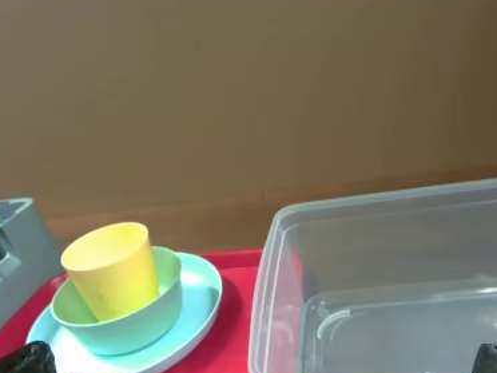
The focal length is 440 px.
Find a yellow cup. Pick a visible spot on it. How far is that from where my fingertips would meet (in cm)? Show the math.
Where the fingertips would meet: at (262, 363), depth ~ 9.5 cm
Yellow cup: at (108, 261), depth ~ 35.5 cm
Ahead = object depth - fingertip depth = 35.5 - 9.5 = 26.0 cm
Right of the fingertips ~ -12.6 cm
Down from the fingertips ~ 1.2 cm
Total distance = sqrt(ahead**2 + right**2 + down**2) = sqrt(26.0**2 + (-12.6)**2 + 1.2**2) = 28.9 cm
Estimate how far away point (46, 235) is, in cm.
50.7
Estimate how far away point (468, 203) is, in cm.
32.7
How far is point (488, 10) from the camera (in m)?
0.499
